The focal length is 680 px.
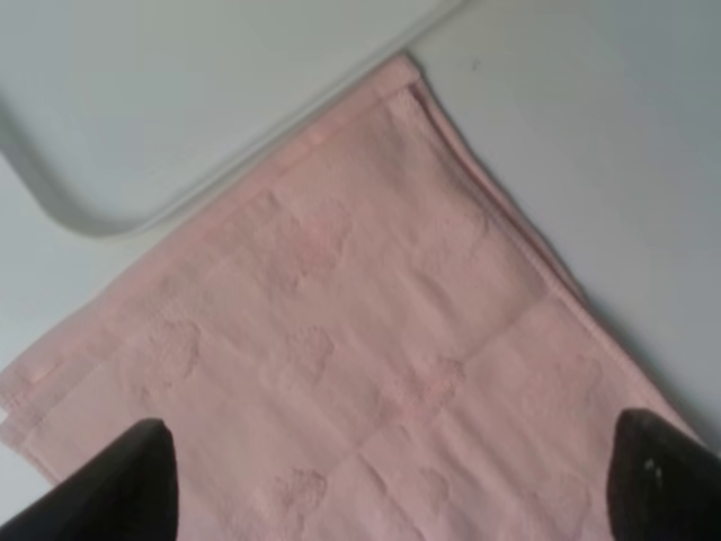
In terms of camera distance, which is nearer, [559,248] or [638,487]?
[638,487]

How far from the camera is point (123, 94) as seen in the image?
31.7 cm

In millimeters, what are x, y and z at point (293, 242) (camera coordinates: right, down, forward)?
(-31, -12, 317)

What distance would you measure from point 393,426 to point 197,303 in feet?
0.352

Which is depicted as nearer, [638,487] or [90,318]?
[638,487]

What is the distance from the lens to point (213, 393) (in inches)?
12.62

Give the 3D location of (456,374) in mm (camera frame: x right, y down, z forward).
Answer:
(46, 50, 321)

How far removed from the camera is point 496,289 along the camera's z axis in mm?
320

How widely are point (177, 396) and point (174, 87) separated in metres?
0.143

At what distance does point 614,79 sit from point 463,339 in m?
0.137

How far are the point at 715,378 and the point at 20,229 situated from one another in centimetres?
33.3

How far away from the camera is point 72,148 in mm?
319

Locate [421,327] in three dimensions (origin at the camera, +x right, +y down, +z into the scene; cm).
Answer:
(2.9, 2.7, 31.9)

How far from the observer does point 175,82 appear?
1.038ft

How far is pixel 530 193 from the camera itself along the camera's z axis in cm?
31.9

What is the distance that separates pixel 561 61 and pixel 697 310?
132 mm

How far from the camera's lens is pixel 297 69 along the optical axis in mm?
315

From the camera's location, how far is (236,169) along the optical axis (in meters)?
0.318

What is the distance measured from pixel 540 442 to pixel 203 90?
226mm

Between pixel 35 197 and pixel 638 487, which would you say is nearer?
pixel 638 487

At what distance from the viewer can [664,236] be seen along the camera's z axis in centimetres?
32.1
